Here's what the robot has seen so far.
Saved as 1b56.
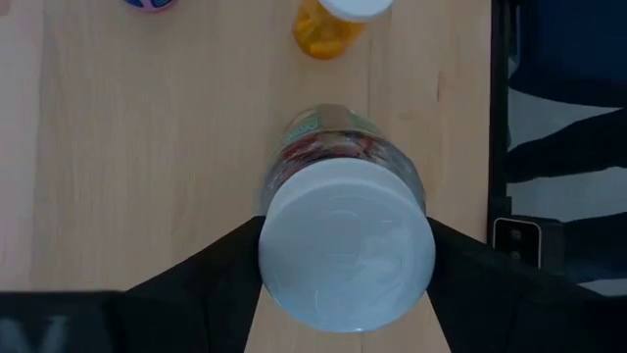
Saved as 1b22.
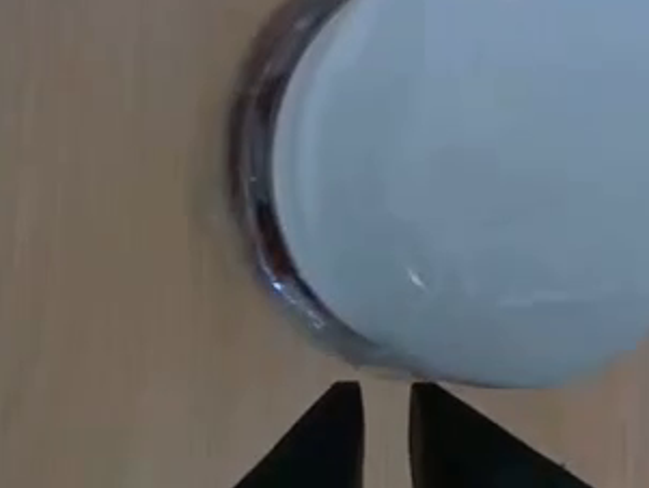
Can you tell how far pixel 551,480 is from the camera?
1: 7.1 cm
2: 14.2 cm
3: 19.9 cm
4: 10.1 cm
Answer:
1
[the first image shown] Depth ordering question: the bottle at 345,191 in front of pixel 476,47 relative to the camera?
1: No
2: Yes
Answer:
2
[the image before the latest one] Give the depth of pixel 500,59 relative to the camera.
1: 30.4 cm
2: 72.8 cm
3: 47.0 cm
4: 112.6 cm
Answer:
1
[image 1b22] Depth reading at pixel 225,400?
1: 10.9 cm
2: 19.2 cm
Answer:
2
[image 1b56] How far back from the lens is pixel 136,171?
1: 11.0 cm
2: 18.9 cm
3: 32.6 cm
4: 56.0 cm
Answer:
2
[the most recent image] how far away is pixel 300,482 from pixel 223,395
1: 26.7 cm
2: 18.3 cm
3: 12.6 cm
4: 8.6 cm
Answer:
3
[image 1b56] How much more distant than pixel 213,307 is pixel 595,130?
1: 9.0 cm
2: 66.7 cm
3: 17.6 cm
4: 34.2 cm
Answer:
2
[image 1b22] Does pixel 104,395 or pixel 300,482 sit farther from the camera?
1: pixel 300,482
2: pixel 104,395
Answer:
2
